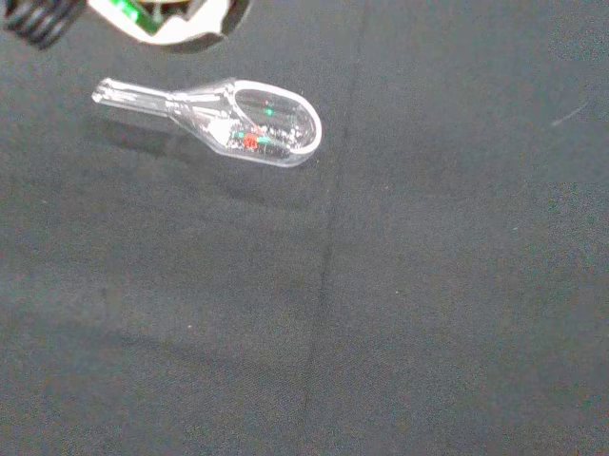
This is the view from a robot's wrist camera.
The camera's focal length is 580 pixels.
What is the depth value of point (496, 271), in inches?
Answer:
11.4 inches
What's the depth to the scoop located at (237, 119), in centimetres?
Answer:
28.7 centimetres
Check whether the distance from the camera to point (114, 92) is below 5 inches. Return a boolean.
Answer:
false
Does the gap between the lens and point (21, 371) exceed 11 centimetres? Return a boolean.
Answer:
true
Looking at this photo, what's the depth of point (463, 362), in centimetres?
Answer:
26.5 centimetres
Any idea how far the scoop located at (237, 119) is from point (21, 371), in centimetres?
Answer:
14.6 centimetres
